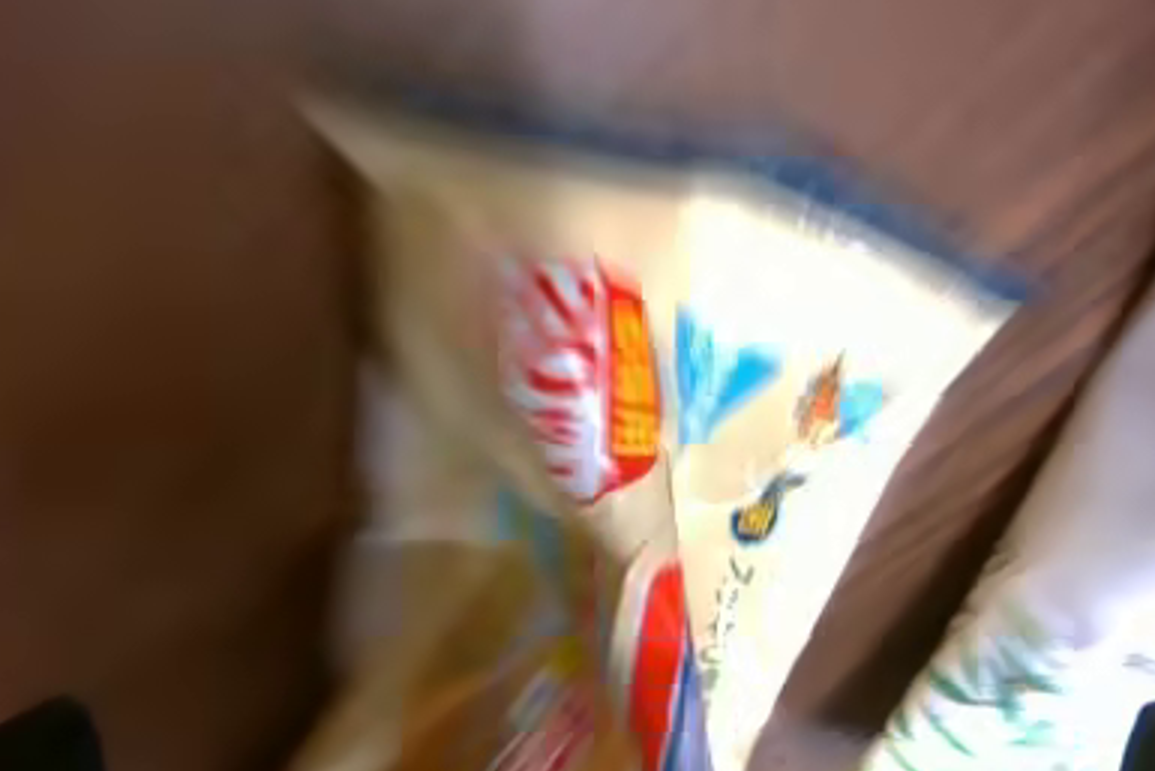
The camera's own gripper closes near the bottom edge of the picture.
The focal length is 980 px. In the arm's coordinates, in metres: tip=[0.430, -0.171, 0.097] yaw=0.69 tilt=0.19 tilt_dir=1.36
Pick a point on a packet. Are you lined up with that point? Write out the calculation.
Packet: at (625, 472)
Going straight down, the gripper lands at: (534, 499)
Gap right in the image: about 0.014 m
Gap up in the image: about 0.006 m
Image right, in the arm's axes = (cos(yaw), sin(yaw)) = (cos(0.69), sin(0.69)) = (0.771, 0.637)
Image up, in the arm's axes = (-sin(yaw), cos(yaw)) = (-0.637, 0.771)
Move = gap right * image right + gap up * image up = 0.014 * (0.771, 0.637) + 0.006 * (-0.637, 0.771) = (0.007, 0.014) m
Goal = tip + move = (0.430, -0.171) + (0.007, 0.014) = (0.437, -0.157) m
Length of the move = sqrt(0.007^2 + 0.014^2) = 0.016 m
Lined up (within 0.02 m)? 0.016 < 0.02, so yes
